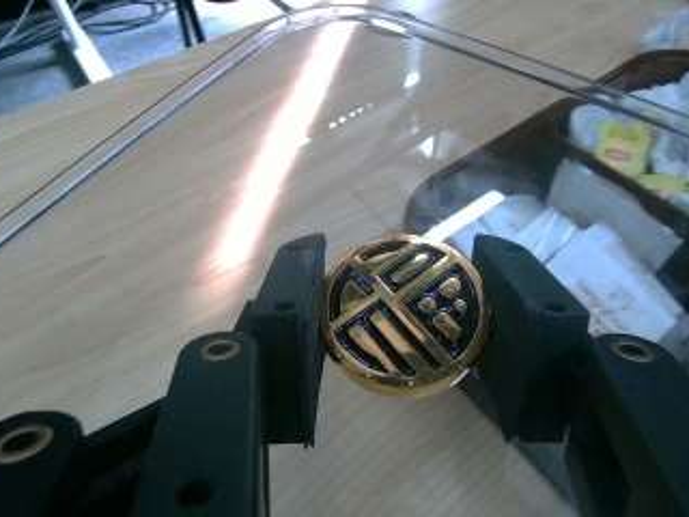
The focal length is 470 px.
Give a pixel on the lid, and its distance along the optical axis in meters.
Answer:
(222, 119), 0.366 meters

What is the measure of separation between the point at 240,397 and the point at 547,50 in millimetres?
440

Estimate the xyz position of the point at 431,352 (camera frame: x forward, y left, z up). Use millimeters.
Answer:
(90, -17, -18)

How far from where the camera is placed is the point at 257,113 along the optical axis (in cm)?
36.9

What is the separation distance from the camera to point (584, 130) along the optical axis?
0.832 feet

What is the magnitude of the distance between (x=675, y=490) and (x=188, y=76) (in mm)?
436

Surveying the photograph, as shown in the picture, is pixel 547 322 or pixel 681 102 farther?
pixel 681 102

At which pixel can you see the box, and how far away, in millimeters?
(659, 67), 290 millimeters

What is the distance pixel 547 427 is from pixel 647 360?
0.068ft

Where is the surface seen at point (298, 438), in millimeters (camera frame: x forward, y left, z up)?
(80, 8, -31)

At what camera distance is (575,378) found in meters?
0.075

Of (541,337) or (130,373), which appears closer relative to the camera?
(541,337)

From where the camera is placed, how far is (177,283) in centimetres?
27.3

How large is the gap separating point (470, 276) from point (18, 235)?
313 millimetres

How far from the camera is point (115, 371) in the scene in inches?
9.51

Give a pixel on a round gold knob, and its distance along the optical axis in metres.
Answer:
(401, 315), 0.095 metres

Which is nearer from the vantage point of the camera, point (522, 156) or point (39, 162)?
point (522, 156)

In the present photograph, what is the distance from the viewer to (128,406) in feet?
0.756

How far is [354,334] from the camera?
0.306 feet

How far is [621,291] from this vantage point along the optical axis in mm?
214
